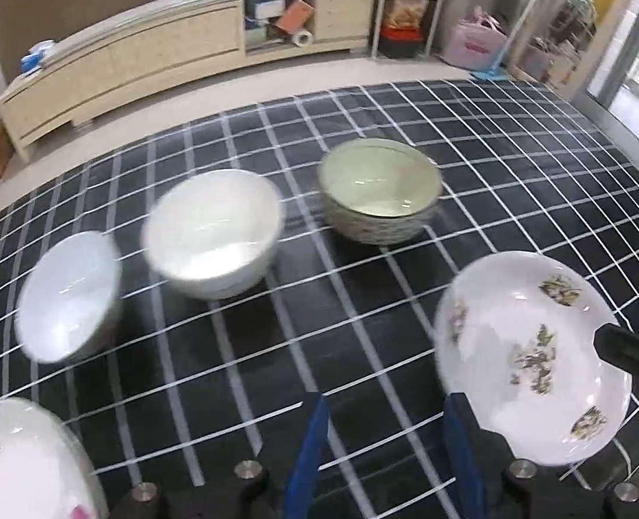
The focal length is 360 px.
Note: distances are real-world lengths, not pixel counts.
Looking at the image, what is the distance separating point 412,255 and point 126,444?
0.274 m

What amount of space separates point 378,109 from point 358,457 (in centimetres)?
40.7

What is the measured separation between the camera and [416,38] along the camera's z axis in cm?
164.7

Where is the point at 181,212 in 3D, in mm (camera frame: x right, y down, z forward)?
(-121, -44, 297)

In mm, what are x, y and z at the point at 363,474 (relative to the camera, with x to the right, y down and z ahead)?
(24, 135, 196)

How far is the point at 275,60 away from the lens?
1.647 meters

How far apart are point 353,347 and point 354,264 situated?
0.074m

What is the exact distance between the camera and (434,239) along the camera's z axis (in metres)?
0.314

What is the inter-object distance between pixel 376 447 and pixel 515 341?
0.457 ft

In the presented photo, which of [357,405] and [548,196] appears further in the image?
[548,196]

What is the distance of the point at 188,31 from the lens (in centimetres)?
135.4

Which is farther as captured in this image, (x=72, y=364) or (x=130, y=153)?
(x=130, y=153)

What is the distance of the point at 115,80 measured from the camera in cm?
135.1

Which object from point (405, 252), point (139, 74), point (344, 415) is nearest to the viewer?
point (344, 415)

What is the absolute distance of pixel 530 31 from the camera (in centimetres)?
147.2

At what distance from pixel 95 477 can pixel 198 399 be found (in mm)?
106

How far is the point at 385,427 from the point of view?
21.4 cm

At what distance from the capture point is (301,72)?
153.3 centimetres

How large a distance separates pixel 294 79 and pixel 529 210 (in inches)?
55.42

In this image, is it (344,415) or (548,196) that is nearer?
(344,415)

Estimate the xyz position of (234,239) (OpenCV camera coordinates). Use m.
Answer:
(-0.074, -0.019, 0.310)

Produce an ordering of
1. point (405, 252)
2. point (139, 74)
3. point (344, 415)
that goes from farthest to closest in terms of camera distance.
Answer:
point (139, 74), point (405, 252), point (344, 415)

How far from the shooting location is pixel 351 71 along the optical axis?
153.8 cm
